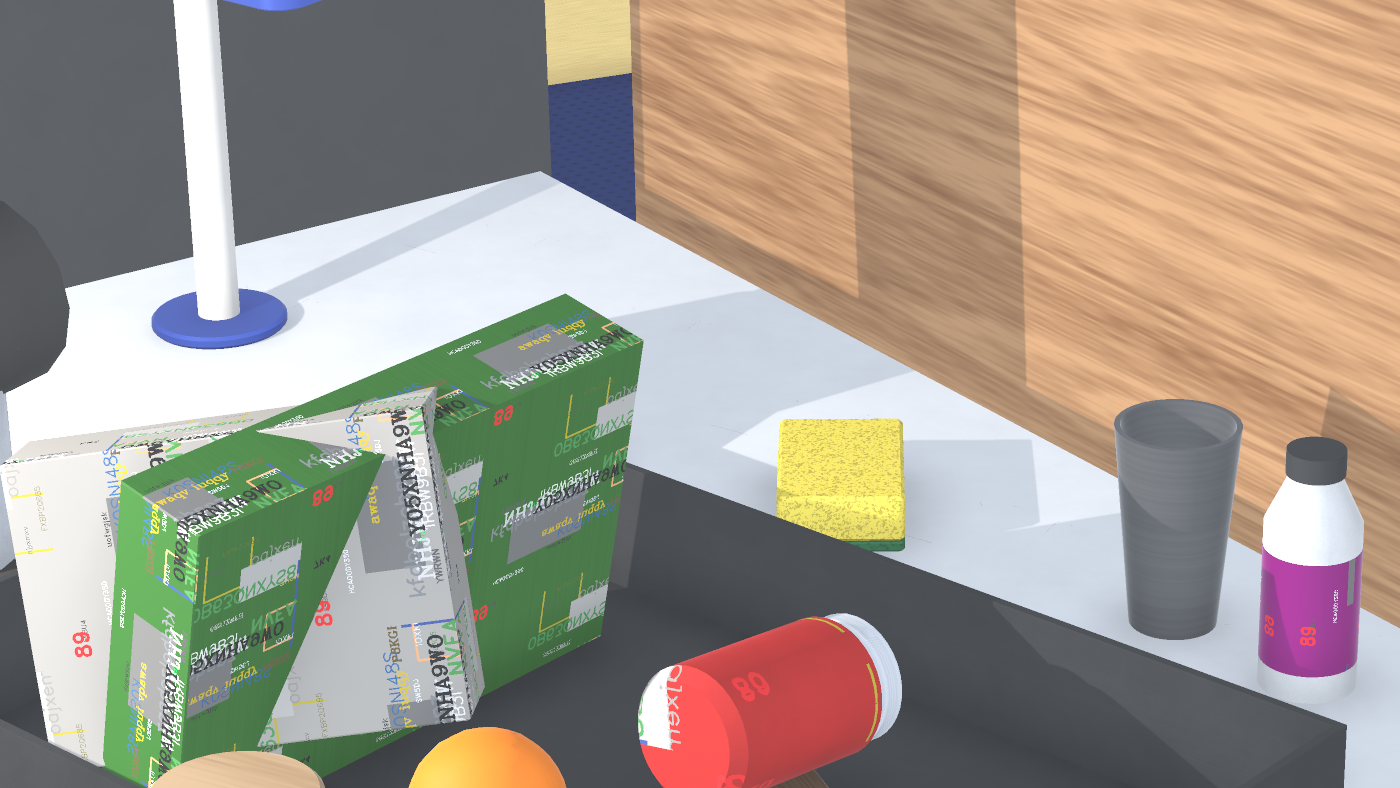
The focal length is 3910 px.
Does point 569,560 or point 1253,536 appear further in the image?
point 1253,536

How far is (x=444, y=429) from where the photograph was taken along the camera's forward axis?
1.855 meters

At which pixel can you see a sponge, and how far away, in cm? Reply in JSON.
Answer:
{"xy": [844, 479], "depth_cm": 214.3}

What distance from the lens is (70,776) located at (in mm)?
1786

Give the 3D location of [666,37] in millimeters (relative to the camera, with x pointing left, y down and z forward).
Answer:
(23, -244, 2674)

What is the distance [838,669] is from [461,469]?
0.689 feet

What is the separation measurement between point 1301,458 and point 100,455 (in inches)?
23.01

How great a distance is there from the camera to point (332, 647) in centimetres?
184.7

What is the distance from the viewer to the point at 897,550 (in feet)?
6.997

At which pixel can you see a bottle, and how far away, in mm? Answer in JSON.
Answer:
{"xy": [1311, 578], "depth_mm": 1936}

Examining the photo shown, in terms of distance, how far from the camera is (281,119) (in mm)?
3714

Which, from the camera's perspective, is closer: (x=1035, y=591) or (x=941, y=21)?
(x=1035, y=591)

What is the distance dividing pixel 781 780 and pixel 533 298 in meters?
0.727

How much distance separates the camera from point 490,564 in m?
1.936

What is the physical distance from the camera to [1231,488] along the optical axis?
2005 mm

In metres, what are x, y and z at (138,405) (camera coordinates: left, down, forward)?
(0.336, 0.007, 2.339)

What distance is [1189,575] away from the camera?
2.012 meters

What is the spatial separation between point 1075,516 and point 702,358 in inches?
12.29

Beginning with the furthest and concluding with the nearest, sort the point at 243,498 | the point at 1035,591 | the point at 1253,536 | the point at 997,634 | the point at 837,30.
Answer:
the point at 837,30 > the point at 1253,536 > the point at 1035,591 > the point at 997,634 > the point at 243,498
